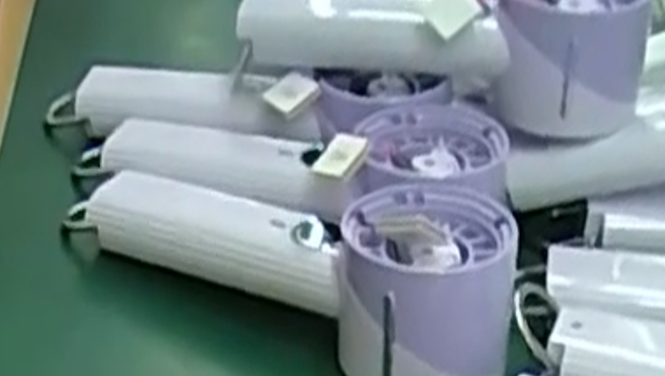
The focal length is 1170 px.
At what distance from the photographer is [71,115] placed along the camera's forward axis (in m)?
0.551

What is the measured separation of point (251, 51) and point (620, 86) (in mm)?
161

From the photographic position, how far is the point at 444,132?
0.501 m

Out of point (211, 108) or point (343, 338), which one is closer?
point (343, 338)

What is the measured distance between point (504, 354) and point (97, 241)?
0.171 m

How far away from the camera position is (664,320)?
459mm

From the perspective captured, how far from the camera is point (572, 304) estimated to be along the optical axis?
1.502 ft

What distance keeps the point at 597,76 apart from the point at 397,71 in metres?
0.090

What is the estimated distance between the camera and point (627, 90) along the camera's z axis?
512mm

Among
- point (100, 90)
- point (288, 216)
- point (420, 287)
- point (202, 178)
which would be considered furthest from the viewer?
point (100, 90)

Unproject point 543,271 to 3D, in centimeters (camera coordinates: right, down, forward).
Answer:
(8.5, 3.4, 48.1)

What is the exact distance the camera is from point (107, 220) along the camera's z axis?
1.580 feet

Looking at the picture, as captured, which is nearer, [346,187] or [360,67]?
[346,187]

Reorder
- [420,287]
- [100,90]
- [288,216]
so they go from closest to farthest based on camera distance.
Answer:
[420,287], [288,216], [100,90]

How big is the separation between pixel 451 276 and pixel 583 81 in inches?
5.06

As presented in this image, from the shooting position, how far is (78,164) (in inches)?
21.01

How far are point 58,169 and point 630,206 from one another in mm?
258

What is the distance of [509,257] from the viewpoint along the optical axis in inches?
16.31

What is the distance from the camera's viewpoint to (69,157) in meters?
0.548

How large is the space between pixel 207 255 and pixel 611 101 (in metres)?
0.185

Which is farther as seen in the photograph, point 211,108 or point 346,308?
point 211,108

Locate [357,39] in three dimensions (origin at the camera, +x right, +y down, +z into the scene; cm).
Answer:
(1.0, -6.3, 49.8)

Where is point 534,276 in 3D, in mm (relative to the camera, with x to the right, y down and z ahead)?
(81, 36, 480)
